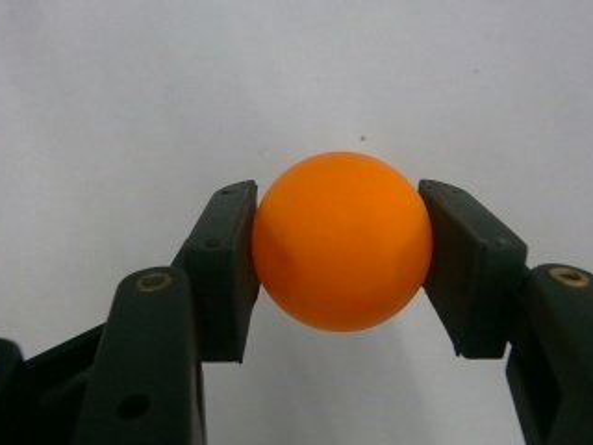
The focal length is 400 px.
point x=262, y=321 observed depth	0.18 metres
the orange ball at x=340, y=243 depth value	0.09 metres
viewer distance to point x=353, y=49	0.18 metres
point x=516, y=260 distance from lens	0.07 metres
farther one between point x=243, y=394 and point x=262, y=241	point x=243, y=394
